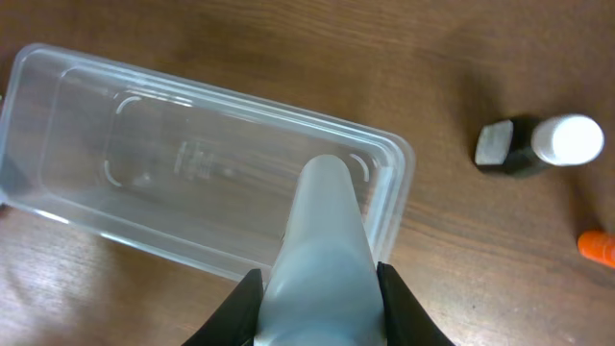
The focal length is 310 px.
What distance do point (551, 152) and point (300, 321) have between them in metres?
0.210

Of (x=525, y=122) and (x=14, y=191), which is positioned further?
(x=14, y=191)

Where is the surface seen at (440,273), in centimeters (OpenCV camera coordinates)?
(13.6, 10.1, 31.0)

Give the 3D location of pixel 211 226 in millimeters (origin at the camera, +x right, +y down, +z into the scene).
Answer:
(-100, 59, 337)

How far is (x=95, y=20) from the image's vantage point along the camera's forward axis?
35.0 cm

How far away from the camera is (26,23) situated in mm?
360

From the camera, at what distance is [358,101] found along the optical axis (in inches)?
12.44

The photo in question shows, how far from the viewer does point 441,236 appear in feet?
1.014

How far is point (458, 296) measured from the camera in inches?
12.14

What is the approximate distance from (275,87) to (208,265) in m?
0.186

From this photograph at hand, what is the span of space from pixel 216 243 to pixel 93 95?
201mm

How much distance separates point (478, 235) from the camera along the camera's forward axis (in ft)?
1.001

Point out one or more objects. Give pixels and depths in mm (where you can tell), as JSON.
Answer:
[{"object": "white cap", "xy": [538, 144], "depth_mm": 208}, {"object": "white bottle", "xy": [322, 231]}]

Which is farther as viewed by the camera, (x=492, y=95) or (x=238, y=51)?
(x=238, y=51)

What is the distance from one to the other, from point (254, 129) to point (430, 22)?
0.207 metres

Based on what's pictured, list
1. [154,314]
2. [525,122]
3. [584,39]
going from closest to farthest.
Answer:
[525,122]
[584,39]
[154,314]

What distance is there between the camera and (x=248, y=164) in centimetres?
33.1

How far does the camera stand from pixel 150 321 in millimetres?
348
